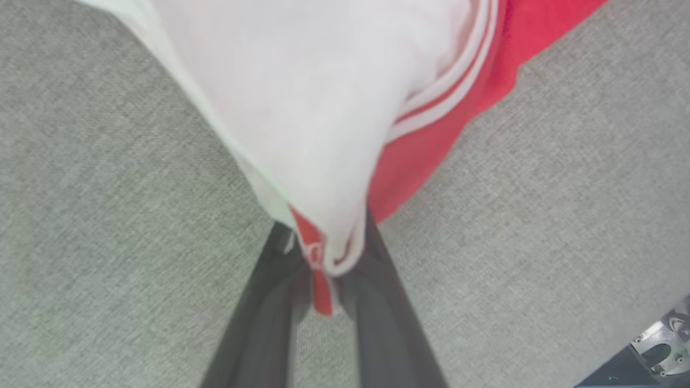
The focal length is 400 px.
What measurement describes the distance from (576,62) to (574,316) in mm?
106

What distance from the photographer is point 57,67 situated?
121 millimetres

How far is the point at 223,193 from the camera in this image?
0.442 ft

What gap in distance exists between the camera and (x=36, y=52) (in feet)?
0.393

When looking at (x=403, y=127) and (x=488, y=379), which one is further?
(x=488, y=379)

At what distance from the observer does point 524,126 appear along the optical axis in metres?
0.136

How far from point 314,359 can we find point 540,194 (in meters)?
0.107

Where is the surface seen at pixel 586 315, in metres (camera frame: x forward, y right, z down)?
(0.171, 0.103, 0.052)

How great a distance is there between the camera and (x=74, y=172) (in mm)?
130

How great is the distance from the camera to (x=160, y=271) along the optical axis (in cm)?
14.2

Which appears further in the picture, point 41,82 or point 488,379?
point 488,379

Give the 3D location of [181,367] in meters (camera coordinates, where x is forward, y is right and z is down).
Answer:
(0.154, -0.062, 0.066)

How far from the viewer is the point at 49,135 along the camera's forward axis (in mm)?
127

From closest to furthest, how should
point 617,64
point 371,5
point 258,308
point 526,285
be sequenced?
1. point 258,308
2. point 371,5
3. point 617,64
4. point 526,285

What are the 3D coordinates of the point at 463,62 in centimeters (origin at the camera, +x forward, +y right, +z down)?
(11.8, 3.6, -4.0)

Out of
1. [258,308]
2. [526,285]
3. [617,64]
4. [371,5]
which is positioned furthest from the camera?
[526,285]

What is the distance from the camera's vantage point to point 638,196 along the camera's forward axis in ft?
0.496

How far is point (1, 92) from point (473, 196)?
162 millimetres

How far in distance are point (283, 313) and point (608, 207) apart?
0.455 ft

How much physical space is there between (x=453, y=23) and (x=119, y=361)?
168mm

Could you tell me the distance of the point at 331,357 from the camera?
0.159 m

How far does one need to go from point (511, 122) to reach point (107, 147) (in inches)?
5.33

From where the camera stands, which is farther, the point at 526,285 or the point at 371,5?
the point at 526,285
